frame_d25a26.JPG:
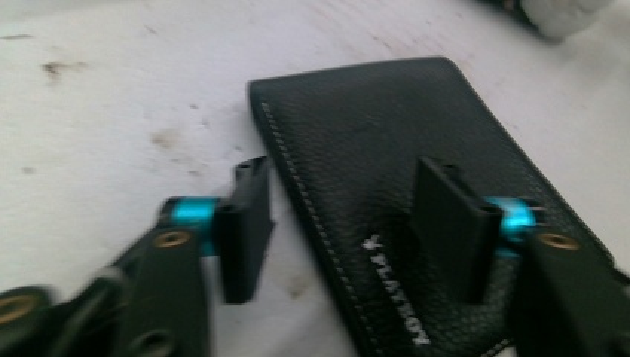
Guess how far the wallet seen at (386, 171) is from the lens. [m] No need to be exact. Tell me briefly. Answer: Roughly 0.11 meters from the viewpoint.
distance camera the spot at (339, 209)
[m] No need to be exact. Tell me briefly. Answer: About 0.10 meters from the camera.
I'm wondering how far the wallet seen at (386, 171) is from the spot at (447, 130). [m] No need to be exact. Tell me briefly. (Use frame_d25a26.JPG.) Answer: That's roughly 0.04 meters.
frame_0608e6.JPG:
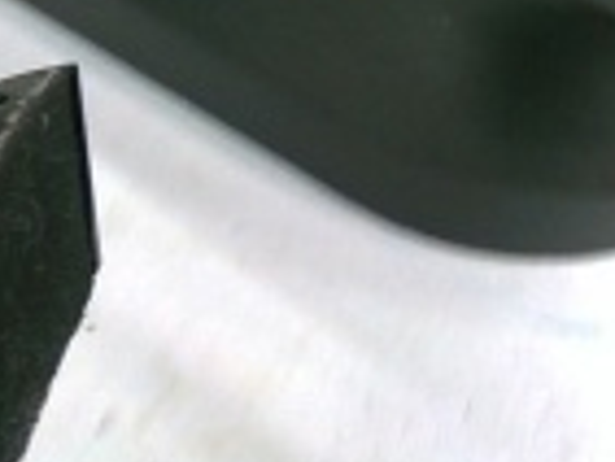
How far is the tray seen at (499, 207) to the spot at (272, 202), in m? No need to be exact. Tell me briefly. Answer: My estimate is 0.05 meters.
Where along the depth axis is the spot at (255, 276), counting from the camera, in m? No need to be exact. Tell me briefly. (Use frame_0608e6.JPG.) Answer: The spot at (255, 276) sits about 0.21 meters away.
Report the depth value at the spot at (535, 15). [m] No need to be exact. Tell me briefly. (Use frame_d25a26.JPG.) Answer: It's roughly 0.22 meters from the lens.
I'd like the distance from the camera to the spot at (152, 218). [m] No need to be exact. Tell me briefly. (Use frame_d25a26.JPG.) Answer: It's about 0.10 meters away.
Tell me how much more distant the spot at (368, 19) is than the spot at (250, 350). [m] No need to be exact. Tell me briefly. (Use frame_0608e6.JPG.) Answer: Depth difference is 0.05 meters.
